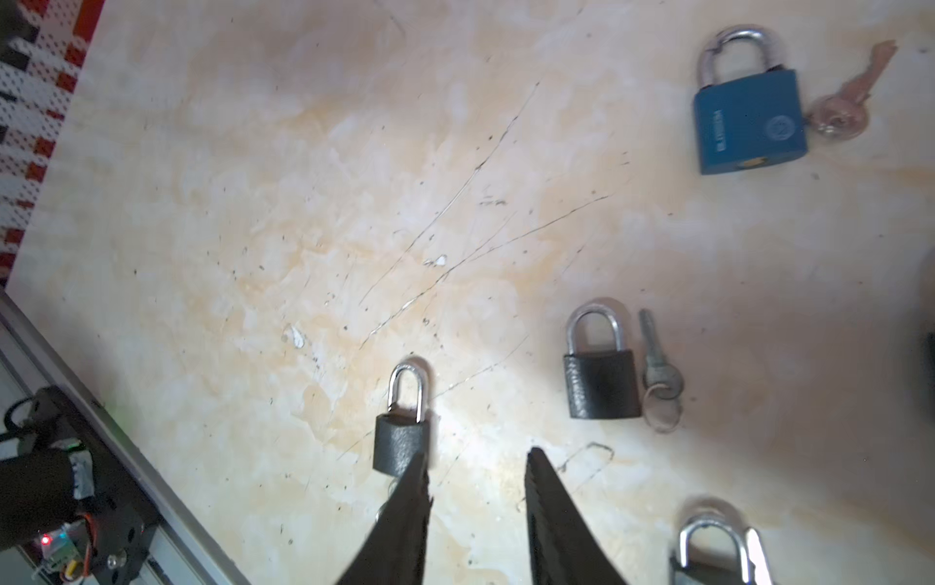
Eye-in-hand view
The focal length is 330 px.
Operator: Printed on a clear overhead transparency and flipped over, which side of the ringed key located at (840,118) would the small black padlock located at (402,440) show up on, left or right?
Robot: Right.
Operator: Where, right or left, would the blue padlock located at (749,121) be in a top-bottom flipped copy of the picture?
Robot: Right.
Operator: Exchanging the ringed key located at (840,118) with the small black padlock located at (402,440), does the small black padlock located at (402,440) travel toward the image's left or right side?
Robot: Right.
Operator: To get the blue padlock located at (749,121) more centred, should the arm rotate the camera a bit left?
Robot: No.
